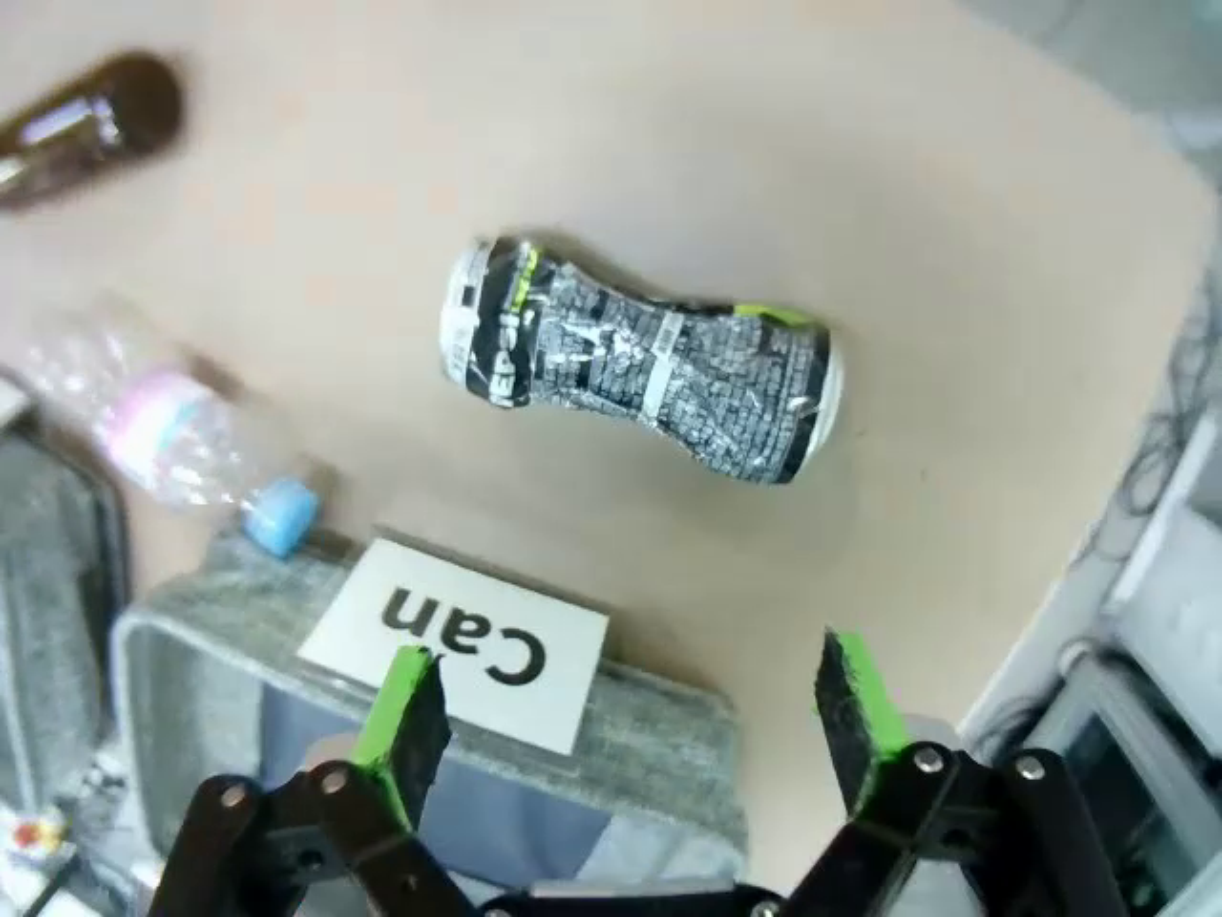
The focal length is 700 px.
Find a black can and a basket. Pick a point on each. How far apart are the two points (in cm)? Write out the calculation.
Black can: pixel (642, 388), depth ≈ 23.0 cm
Basket: pixel (661, 734), depth ≈ 26.8 cm
Gap across the image ≈ 13.4 cm
Depth gap = 26.8 − 23.0 = 3.8 cm
Straight-line distance = √(gap across the image² + depth gap²) = √(13.4² + 3.8²) = 13.9 cm
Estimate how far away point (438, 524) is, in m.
0.300
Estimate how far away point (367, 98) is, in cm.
24.1
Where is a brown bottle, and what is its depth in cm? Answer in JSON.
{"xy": [86, 121], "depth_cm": 20.4}
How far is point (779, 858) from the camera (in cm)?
35.1
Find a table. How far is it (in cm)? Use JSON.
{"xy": [802, 155], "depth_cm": 23.5}
